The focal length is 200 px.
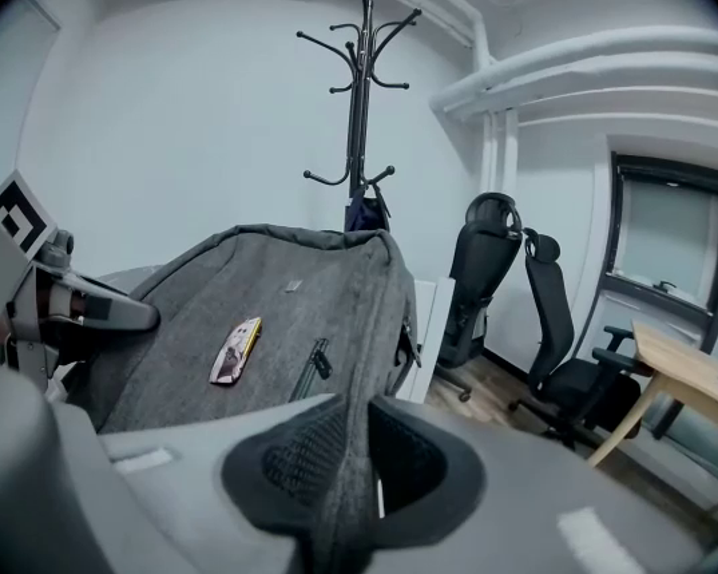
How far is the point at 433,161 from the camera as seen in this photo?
1.419 meters

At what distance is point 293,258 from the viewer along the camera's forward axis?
0.247 meters

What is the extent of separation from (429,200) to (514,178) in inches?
25.47

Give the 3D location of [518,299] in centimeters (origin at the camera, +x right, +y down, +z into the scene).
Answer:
(123.8, 8.3, 132.9)

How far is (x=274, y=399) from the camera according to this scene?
129 millimetres

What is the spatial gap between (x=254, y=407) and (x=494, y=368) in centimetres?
187.1

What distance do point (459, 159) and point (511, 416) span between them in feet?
6.589

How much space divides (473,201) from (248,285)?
0.849m

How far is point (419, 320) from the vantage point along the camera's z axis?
304 mm

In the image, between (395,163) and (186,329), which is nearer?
(186,329)

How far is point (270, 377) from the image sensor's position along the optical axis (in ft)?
0.456

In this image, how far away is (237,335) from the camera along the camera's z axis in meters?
0.158

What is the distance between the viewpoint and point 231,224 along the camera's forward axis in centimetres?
102.0

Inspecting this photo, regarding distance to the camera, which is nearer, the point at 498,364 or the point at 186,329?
the point at 186,329

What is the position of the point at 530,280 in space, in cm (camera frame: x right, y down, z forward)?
(75.7, -3.7, 73.6)

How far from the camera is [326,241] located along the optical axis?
0.842ft

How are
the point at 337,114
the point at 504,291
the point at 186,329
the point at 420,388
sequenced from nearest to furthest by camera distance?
the point at 186,329 → the point at 420,388 → the point at 337,114 → the point at 504,291

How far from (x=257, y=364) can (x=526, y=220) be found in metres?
1.806

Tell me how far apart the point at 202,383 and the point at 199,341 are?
3.9 centimetres

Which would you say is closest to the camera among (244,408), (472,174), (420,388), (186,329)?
(244,408)

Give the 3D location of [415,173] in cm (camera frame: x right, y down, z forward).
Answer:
(41.8, -85.5, 138.0)

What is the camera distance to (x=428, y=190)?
4.810 ft

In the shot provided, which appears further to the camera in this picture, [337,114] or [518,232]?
[337,114]
